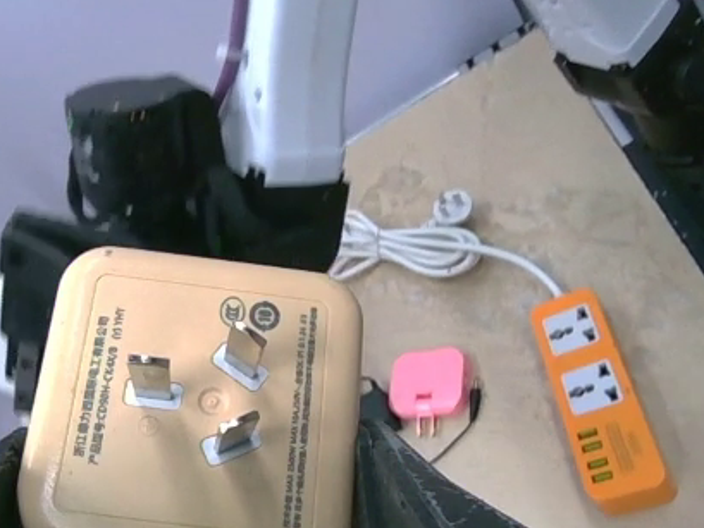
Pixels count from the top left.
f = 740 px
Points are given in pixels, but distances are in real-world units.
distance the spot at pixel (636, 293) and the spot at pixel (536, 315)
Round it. The spot at pixel (536, 315) lies at a distance from the spot at pixel (636, 293) of about 7 centimetres.
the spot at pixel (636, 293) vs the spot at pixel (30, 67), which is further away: Between the spot at pixel (636, 293) and the spot at pixel (30, 67), the greater distance from the camera belongs to the spot at pixel (30, 67).
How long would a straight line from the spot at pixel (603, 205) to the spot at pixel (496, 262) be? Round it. Straight-line distance, the spot at pixel (603, 205) to the spot at pixel (496, 262): 10 centimetres.
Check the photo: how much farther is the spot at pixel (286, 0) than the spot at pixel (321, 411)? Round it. The spot at pixel (286, 0) is farther from the camera than the spot at pixel (321, 411) by 22 centimetres.
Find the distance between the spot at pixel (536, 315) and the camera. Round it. The spot at pixel (536, 315) is at a depth of 59 centimetres.
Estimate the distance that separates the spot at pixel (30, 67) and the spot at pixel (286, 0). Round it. The spot at pixel (286, 0) lies at a distance from the spot at pixel (30, 67) of about 54 centimetres.
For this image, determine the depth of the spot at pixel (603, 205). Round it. From the lens, the spot at pixel (603, 205) is about 65 centimetres away.
